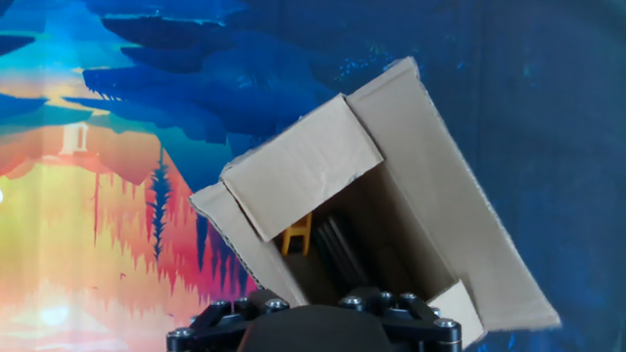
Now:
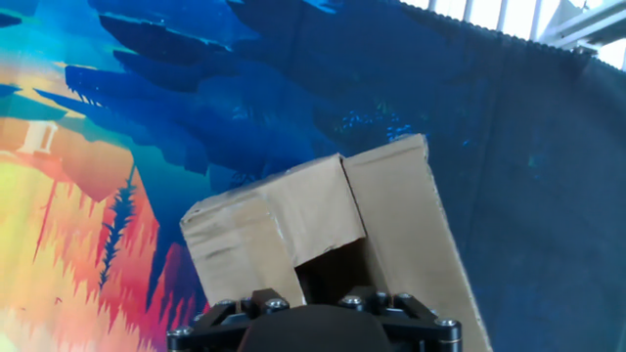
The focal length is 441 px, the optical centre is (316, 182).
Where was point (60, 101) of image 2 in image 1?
[84, 102]
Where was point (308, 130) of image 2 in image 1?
[309, 84]
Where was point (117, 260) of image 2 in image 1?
[166, 232]
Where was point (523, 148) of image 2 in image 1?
[516, 60]
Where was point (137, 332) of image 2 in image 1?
[196, 291]
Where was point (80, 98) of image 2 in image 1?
[101, 96]
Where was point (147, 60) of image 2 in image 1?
[151, 50]
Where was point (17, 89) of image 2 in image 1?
[46, 100]
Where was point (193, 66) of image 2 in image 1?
[193, 46]
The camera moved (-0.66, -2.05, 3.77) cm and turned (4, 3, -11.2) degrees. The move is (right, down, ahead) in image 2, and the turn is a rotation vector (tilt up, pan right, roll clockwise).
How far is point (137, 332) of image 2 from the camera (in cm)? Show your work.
Match in image 1: (196, 291)
Lens distortion: small
Corrected for the turn = (196, 291) rotated by (-4, -3, 11.2) degrees = (146, 297)
Shift in y = 297 - 332 = -35 px
Pixels from centre = 297 - 182 = 115 px
Depth = (focal length * move down - pixels from centre * move ahead) / shift = (441 * (-2.05) - 115 * 3.77) / (-35) = (-904.05 - 433.55) / (-35) = -1337.6 / (-35) = 38.2 cm
